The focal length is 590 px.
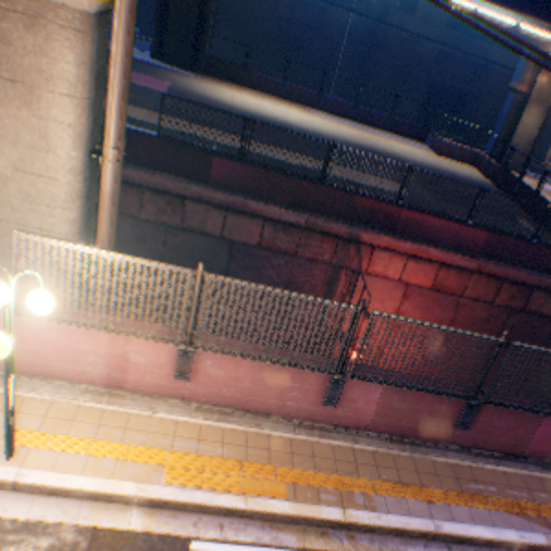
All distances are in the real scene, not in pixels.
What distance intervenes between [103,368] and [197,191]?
10.4m

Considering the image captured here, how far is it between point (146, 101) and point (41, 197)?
1899cm

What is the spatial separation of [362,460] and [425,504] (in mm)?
1197

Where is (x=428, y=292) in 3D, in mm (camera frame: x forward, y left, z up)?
(20221, -5361, -664)

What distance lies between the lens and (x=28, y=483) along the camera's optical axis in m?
7.04

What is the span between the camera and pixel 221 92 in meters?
35.1

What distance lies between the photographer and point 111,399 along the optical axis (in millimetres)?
8793

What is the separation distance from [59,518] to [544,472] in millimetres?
7835

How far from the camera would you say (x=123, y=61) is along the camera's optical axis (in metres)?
9.24

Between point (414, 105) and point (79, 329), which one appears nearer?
point (79, 329)

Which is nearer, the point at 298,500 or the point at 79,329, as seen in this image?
the point at 298,500

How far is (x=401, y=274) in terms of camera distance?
19938 mm

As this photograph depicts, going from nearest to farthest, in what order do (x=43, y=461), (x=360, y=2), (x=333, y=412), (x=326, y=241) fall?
(x=43, y=461) < (x=333, y=412) < (x=326, y=241) < (x=360, y=2)

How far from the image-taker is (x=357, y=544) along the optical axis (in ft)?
24.1

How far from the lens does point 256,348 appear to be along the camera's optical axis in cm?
917

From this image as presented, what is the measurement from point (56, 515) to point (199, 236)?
42.8ft

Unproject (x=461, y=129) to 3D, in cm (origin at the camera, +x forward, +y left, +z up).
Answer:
(5270, -1627, 1211)

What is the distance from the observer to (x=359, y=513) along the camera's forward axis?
7.65 meters

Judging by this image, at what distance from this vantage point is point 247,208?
18.8 m

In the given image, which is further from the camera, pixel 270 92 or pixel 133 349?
pixel 270 92

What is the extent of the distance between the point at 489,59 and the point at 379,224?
35.7 metres

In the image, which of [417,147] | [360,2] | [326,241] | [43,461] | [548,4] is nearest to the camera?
[43,461]

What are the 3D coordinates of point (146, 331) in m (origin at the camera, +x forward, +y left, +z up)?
(8.46, 1.76, -0.84)
